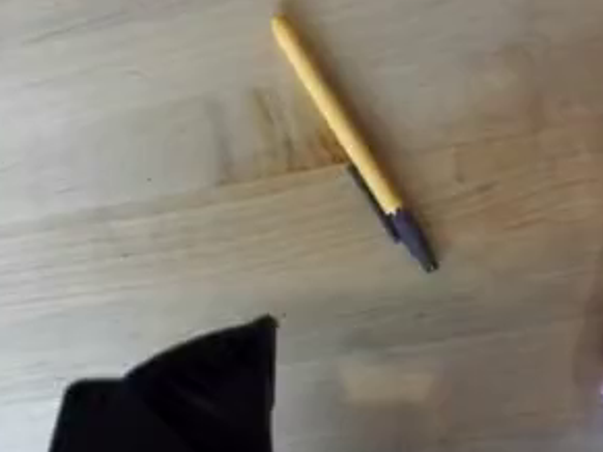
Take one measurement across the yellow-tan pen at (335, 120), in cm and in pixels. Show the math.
Actual size ≈ 14.5 cm
Edges: (272, 20), (430, 271)
Apparent size = √((430 − 272)² + (271 − 20)²) = 297 px
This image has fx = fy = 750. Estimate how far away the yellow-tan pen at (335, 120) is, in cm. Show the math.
Depth = focal length × actual size / apparent size = 750 × 14.5 / 297 = 36.6 cm
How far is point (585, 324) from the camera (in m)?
0.352
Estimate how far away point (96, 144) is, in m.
0.385
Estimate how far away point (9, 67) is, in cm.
39.3
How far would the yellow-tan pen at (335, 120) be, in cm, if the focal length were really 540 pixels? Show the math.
Depth = focal length × actual size / apparent size = 540 × 14.5 / 297 = 26.4 cm
